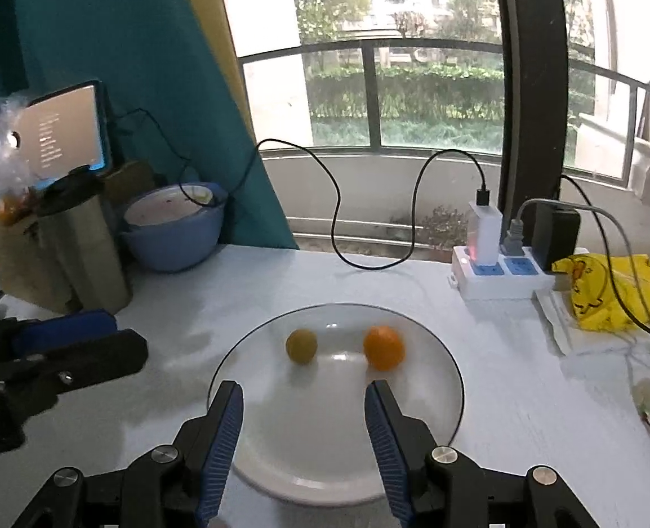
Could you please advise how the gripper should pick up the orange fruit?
Gently, with a light grip
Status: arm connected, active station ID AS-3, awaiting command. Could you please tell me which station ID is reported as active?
AS-3
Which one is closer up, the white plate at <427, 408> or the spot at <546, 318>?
The white plate at <427, 408>.
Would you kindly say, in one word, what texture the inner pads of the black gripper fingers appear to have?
Ridged
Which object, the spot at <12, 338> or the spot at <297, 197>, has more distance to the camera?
The spot at <297, 197>.
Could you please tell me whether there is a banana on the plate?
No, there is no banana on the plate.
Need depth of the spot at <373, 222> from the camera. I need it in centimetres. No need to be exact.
About 196 centimetres.
